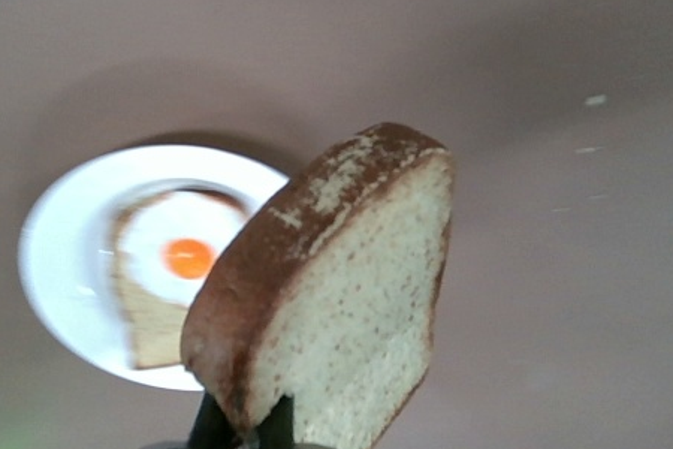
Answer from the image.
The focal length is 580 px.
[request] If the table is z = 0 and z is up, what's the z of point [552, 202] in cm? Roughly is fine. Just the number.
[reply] 0
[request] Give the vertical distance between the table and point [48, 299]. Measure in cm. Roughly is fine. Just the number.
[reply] 2
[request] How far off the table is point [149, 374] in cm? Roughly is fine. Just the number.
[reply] 2
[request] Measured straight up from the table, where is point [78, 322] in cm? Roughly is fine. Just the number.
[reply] 2
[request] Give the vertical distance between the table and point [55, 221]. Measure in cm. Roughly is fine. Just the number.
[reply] 2
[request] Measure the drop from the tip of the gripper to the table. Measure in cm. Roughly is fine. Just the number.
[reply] 25
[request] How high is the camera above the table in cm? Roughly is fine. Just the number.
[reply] 35
